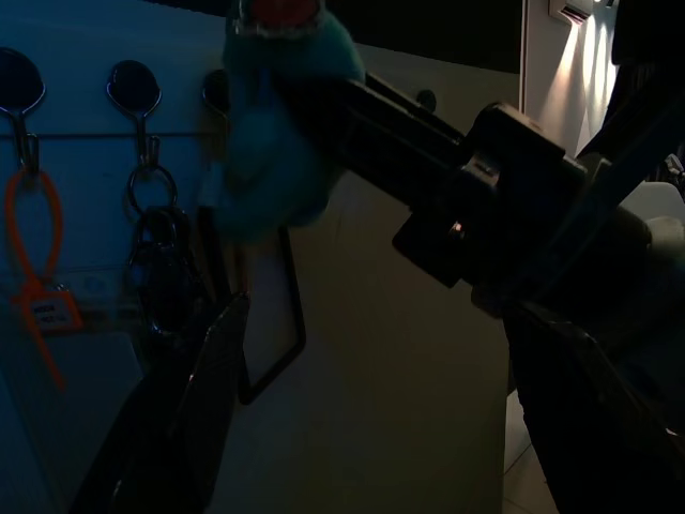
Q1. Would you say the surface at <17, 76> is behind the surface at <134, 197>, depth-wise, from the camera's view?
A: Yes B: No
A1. B

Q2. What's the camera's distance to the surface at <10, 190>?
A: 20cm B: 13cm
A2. B

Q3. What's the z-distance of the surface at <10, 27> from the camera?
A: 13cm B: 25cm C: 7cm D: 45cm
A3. A

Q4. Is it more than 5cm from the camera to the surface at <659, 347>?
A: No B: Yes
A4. B

